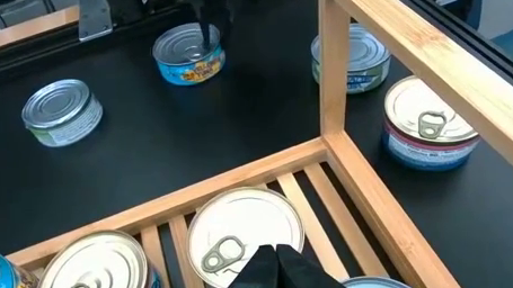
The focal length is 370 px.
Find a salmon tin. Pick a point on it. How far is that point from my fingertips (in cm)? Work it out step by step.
Where the fingertips would meet: pixel (278, 258), depth: about 11.0 cm
Salmon tin: pixel (430, 140), depth: about 29.2 cm
Forward = object depth - fingertip depth = 29.2 - 11.0 = 18.2 cm
Right of the fingertips: about 13.9 cm
Down from the fingertips: about -6.3 cm
Total distance = sqrt(forward^2 + right^2 + down^2) = sqrt(18.2^2 + 13.9^2 + (-6.3)^2) = 23.8 cm
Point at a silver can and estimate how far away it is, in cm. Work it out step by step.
Pixel: (247, 218)
Opposite edges: (190, 257), (292, 206)
Size in pixels = sqrt((292 - 190)^2 + (257 - 206)^2) = 114 px
True size: about 8.3 cm
Distance from the camera = focal length * true size / size in pixels = 370 * 8.3 / 114 = 26.9 cm
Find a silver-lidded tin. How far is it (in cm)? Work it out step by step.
Pixel: (62, 113)
Opposite edges: (34, 133), (91, 91)
Size in pixels = sqrt((91 - 34)^2 + (133 - 91)^2) = 71 px
True size: about 8.1 cm
Distance from the camera = focal length * true size / size in pixels = 370 * 8.1 / 71 = 42.2 cm
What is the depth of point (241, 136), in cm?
38.2
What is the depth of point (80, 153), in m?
0.41
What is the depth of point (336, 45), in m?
0.25
